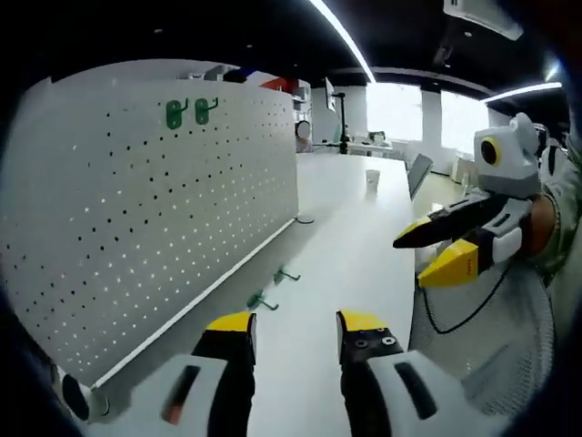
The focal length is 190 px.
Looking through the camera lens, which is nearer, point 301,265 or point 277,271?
point 277,271

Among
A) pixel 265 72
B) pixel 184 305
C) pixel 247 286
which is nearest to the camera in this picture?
pixel 184 305

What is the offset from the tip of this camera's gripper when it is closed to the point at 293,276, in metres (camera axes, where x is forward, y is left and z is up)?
(0.243, -0.001, -0.054)

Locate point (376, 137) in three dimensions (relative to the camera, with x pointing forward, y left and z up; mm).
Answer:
(3445, -1686, 1743)

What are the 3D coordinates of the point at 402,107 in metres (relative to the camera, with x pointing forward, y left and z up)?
(4.217, -3.147, 3.332)

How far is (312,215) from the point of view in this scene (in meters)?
0.607

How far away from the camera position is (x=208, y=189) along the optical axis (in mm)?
297

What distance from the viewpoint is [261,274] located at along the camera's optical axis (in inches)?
14.75

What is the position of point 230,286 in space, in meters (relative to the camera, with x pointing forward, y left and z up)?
(0.346, 0.123, -0.123)

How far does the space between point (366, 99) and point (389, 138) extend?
136.7 cm

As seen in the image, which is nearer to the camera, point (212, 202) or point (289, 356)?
point (289, 356)

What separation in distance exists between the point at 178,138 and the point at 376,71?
562.3cm

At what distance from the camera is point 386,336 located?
7.0cm

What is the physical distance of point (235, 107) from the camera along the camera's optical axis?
29.9cm

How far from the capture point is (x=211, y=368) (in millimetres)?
52

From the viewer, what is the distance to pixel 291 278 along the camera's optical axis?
0.361m

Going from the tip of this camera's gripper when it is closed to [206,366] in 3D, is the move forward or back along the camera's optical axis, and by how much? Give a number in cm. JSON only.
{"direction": "back", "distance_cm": 7.2}

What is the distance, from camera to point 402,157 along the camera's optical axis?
114.91 inches

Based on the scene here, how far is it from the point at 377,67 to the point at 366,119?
1719 millimetres

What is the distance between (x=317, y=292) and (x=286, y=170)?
31.8 cm

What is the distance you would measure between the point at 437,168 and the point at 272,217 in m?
6.052

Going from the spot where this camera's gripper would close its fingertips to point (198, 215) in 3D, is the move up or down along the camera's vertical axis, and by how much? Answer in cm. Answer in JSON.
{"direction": "up", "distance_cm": 6.2}

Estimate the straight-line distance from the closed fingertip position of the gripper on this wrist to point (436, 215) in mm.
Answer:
161

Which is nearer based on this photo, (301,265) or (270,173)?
(301,265)

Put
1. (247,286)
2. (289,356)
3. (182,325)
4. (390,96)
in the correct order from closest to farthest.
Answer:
(289,356) → (182,325) → (247,286) → (390,96)

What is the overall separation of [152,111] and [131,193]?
0.112m

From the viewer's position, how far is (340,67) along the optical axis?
3726mm
